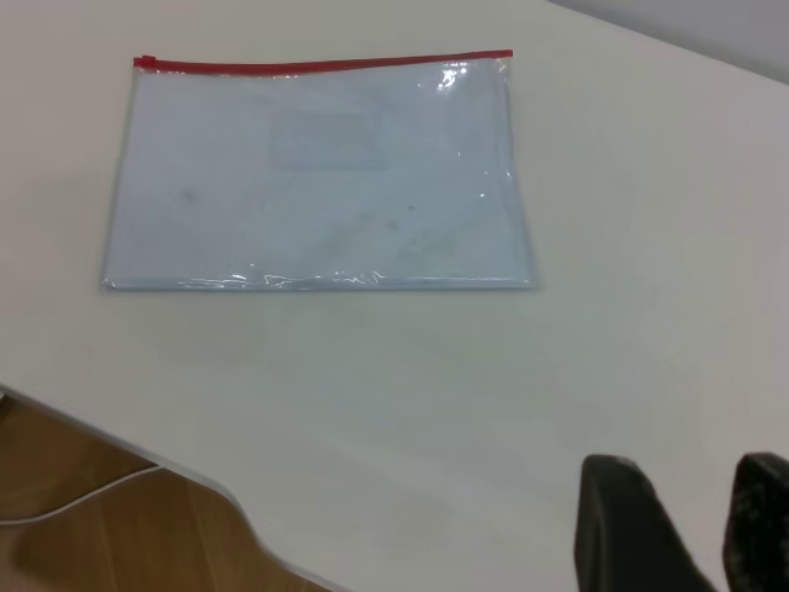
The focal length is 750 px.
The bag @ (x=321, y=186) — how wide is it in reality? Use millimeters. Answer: Just about 319 mm.
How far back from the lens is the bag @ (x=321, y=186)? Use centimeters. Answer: Somewhere near 60.0 cm.
